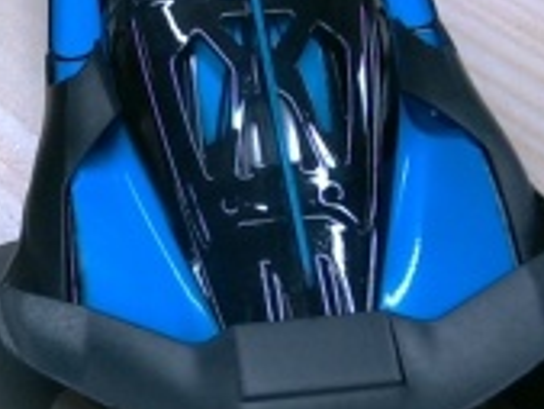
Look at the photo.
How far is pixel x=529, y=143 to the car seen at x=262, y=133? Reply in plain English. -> That's roughly 72 millimeters.
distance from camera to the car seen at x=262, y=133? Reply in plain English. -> Close to 79 millimeters.
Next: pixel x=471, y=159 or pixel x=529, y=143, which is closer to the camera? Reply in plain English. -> I'd say pixel x=471, y=159.
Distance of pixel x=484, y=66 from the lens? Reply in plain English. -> Close to 142 millimeters.
